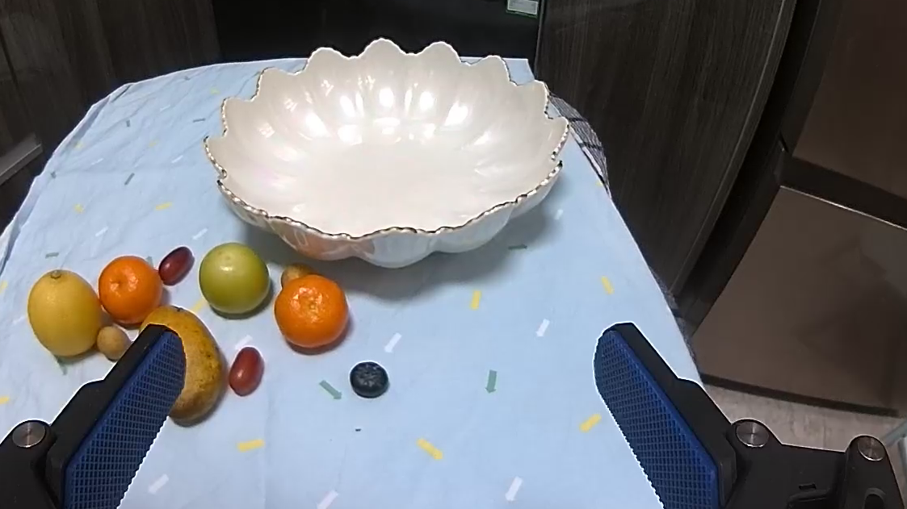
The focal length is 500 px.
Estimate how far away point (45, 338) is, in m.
0.252
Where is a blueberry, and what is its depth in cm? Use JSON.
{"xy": [371, 381], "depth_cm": 26.4}
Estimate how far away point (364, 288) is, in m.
0.334
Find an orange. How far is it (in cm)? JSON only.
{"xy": [312, 302], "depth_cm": 28.2}
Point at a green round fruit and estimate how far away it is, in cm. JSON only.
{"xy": [231, 273], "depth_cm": 30.0}
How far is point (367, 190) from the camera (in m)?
0.407
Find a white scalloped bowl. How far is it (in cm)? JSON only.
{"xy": [388, 156], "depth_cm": 44.5}
